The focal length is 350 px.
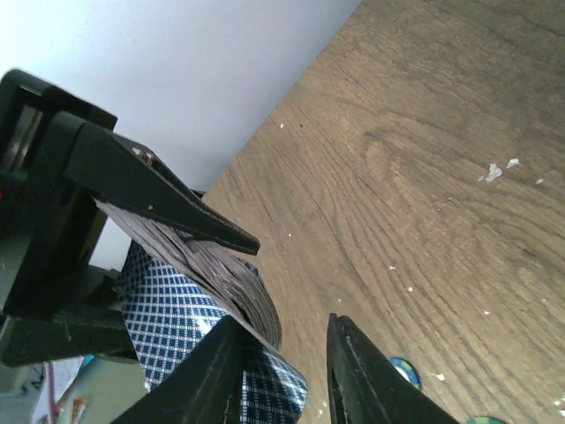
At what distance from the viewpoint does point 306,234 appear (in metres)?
0.40

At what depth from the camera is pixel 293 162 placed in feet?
1.54

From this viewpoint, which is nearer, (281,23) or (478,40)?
(478,40)

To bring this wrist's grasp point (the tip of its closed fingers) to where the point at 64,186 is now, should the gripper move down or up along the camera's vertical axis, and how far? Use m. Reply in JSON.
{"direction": "up", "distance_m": 0.043}

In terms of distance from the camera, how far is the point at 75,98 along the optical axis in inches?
4.97

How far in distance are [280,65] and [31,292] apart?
553mm

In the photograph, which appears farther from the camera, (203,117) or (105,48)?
(203,117)

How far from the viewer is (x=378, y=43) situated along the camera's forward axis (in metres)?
0.43

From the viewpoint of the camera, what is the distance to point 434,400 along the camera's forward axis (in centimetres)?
24.6

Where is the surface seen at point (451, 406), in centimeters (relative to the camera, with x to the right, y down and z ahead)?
(11.9, 13.5, 23.7)

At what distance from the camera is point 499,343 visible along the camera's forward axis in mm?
231

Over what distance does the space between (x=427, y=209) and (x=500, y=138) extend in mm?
81

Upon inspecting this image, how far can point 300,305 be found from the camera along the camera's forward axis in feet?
1.21

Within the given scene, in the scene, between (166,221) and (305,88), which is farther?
(305,88)

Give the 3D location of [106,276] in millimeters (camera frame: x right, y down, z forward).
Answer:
(-84, 31, 164)

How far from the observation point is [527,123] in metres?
0.27

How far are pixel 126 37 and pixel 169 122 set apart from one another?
144 mm

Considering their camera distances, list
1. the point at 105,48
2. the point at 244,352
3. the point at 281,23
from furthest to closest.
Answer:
the point at 281,23 > the point at 105,48 > the point at 244,352

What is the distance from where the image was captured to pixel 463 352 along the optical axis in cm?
24.4

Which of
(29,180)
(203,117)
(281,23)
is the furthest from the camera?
(203,117)

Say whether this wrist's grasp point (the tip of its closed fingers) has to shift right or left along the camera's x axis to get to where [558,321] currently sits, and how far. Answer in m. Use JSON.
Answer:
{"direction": "right", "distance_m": 0.172}

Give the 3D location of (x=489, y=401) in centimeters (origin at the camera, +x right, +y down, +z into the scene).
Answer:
(13.7, 12.4, 22.3)

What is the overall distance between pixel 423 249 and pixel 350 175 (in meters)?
0.13

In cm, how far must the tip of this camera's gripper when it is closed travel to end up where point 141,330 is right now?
5.3

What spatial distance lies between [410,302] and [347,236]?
0.317 ft

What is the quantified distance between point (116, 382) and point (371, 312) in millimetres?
522

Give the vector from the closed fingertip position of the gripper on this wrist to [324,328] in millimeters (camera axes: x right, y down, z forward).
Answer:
(41, 78, 237)
